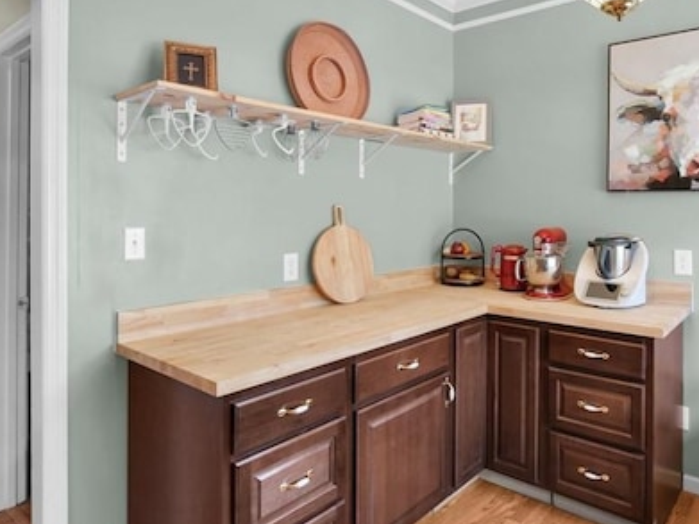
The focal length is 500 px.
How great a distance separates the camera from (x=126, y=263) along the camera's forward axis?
5.95 feet

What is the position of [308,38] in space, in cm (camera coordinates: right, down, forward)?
(-17, -99, 218)

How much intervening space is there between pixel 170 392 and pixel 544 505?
5.50 feet

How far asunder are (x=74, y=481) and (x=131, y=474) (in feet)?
0.51

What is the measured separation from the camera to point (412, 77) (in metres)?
2.73

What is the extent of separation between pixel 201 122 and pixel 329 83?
64cm

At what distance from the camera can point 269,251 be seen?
2181 mm

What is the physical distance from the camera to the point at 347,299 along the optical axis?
238 centimetres

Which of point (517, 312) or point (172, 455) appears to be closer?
point (172, 455)

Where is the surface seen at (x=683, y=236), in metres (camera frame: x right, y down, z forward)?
(1.57, -0.11, 2.13)

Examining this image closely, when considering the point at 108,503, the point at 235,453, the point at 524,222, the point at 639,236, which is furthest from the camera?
the point at 524,222

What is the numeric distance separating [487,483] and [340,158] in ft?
5.66

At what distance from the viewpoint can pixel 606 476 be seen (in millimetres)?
1994

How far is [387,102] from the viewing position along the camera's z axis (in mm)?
2606

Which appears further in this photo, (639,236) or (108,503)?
(639,236)

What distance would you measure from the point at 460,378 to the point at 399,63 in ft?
5.48

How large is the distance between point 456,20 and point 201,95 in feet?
6.43

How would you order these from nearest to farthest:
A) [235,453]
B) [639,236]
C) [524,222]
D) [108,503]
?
[235,453] < [108,503] < [639,236] < [524,222]

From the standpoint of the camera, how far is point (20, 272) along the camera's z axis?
2.48 meters

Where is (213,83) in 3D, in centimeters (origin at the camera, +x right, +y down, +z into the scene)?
(-44, -61, 173)

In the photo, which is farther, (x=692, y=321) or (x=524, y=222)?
(x=524, y=222)

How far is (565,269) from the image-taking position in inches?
99.9

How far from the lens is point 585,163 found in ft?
7.99
